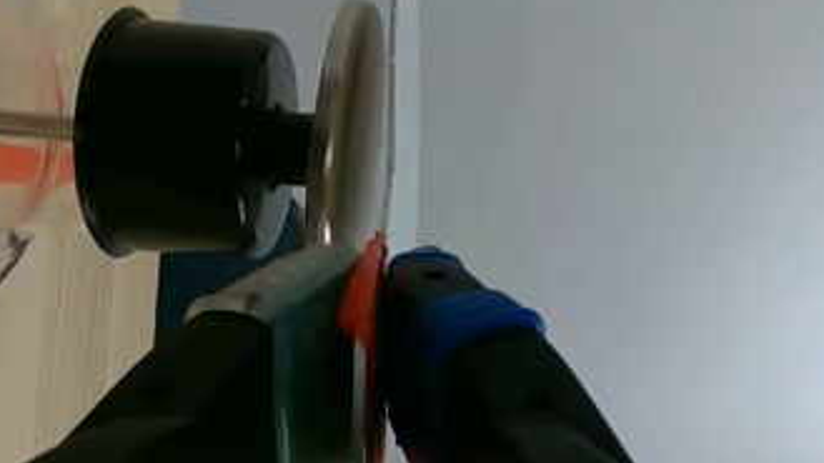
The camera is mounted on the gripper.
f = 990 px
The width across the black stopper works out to 3.3 centimetres.
